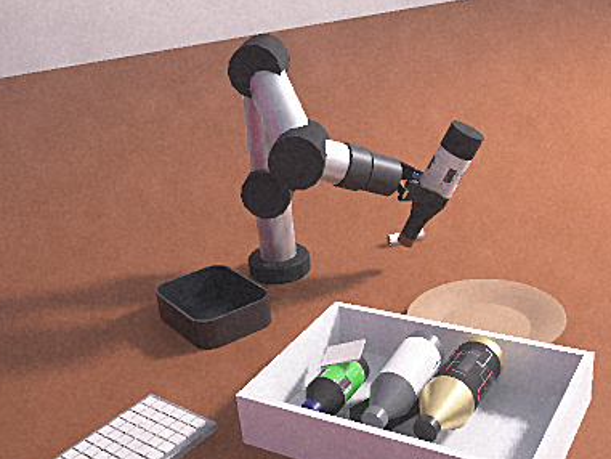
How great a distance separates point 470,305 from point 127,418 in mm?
567

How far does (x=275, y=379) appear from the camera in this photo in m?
1.060

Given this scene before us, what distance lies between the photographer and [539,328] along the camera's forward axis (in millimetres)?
1203

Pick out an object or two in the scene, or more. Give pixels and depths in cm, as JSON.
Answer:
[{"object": "plate", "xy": [493, 308], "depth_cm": 127.8}, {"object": "bottle", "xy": [335, 385], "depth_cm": 104.3}, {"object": "bin", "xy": [210, 302], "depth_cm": 139.2}]

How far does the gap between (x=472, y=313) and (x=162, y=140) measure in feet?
4.322

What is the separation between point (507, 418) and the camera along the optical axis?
1021mm

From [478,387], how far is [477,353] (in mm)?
55

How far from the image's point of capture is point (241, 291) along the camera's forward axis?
4.556ft

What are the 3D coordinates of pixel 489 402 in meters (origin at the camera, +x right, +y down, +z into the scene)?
(0.247, 0.230, 1.056)

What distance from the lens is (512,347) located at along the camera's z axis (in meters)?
1.061

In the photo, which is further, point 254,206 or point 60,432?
point 254,206

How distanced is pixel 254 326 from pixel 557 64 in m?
1.871

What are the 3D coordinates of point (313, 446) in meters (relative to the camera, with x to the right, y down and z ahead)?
(0.010, 0.265, 0.967)

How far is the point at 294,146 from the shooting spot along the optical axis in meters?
1.204

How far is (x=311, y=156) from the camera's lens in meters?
1.207

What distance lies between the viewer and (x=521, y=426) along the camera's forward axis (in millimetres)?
1003
